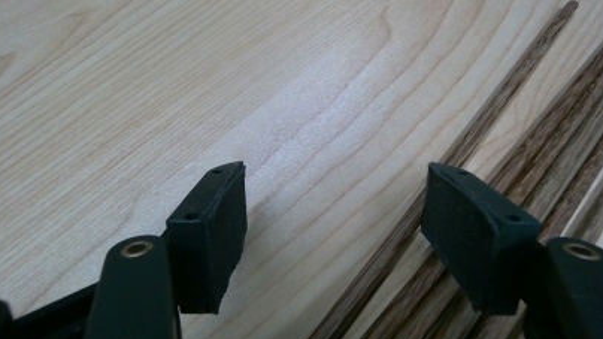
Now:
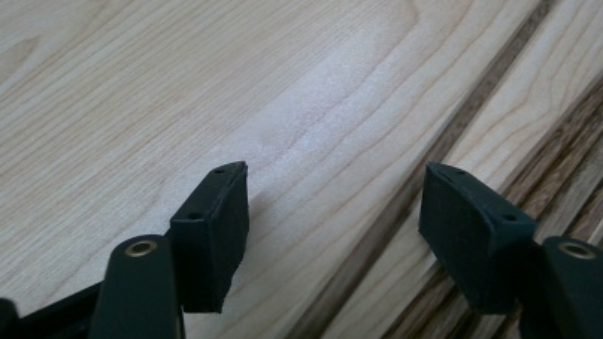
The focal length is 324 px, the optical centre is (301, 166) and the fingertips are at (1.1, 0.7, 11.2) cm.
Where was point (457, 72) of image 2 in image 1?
[427, 88]
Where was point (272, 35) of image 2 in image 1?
[248, 51]
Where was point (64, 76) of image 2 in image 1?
[39, 93]
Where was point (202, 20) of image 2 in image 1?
[179, 36]
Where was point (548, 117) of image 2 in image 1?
[514, 131]
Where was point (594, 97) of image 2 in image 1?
[556, 114]
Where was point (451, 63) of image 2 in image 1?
[422, 79]
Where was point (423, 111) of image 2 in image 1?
[393, 127]
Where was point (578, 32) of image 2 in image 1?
[542, 50]
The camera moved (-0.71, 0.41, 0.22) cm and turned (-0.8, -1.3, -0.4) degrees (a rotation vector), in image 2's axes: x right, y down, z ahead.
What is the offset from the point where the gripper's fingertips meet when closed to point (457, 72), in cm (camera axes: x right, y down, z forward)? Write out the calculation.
Same point in image 1: (427, 88)
Lens distortion: small
With the camera's turn undone = (427, 88) rotated by (0.8, 1.3, 0.4) degrees = (437, 83)
Shift in x = 437 - 457 = -20 px
Pixels from centre = 437 - 301 = 136 px
Depth = (focal length * move right - pixels from centre * move ahead) / shift = (324 * (-0.71) - 136 * 0.22) / (-20) = (-230.04 - 29.92) / (-20) = -259.96 / (-20) = 13.0 cm
Right of the camera = (x - centre x) * depth / focal length = (457 - 301) * 13.0 / 324 = 6.3 cm
Down from the camera = (y - centre y) * depth / focal length = (72 - 166) * 13.0 / 324 = -3.8 cm
Offset = (right, down, depth) - fingertips = (6.3, -3.8, 13.0) - (1.1, 0.7, 11.2) = (5.2, -4.5, 1.8) cm
Between the fingers? no
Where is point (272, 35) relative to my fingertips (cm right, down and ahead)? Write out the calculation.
Same point in image 1: (248, 51)
Lens distortion: small
With the camera's turn undone = (248, 51) rotated by (0.8, 1.3, 0.4) degrees = (256, 46)
Shift in x = 256 - 272 = -16 px
Pixels from centre = 256 - 301 = -45 px
Depth = (focal length * move right - pixels from centre * move ahead) / shift = (324 * (-0.71) - (-45) * 0.22) / (-16) = (-230.04 - (-9.9)) / (-16) = -220.14 / (-16) = 13.8 cm
Right of the camera = (x - centre x) * depth / focal length = (272 - 301) * 13.8 / 324 = -1.2 cm
Down from the camera = (y - centre y) * depth / focal length = (35 - 166) * 13.8 / 324 = -5.6 cm
Offset = (right, down, depth) - fingertips = (-1.2, -5.6, 13.8) - (1.1, 0.7, 11.2) = (-2.3, -6.3, 2.6) cm
Between the fingers? no
